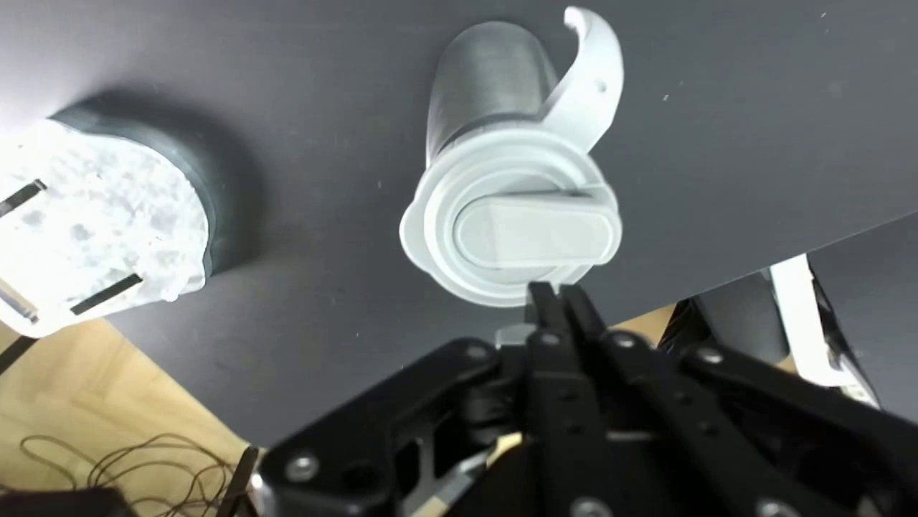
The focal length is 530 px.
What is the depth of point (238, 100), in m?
0.436
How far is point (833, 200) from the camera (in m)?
0.479
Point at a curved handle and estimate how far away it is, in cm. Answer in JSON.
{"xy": [581, 103], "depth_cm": 22.0}
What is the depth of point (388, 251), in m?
0.515
